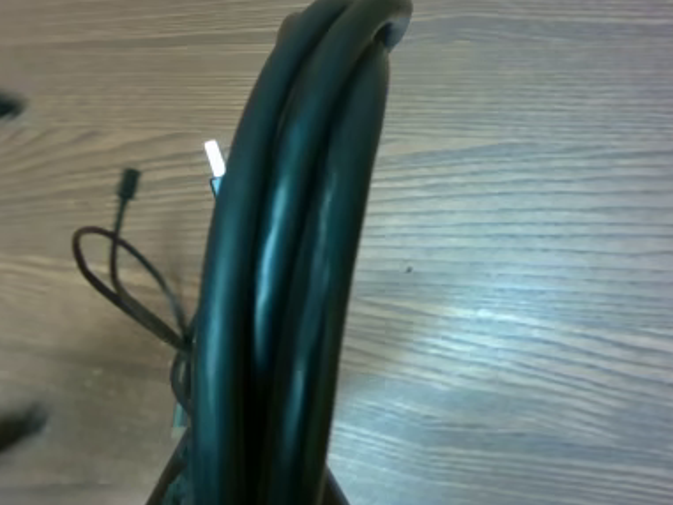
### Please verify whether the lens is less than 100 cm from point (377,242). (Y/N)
Y

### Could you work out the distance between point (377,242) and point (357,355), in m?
0.082 m

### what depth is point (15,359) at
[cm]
45.4 cm

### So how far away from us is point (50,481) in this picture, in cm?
42.6 cm

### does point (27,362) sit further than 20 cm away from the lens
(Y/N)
Y

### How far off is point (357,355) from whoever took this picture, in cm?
40.6 cm

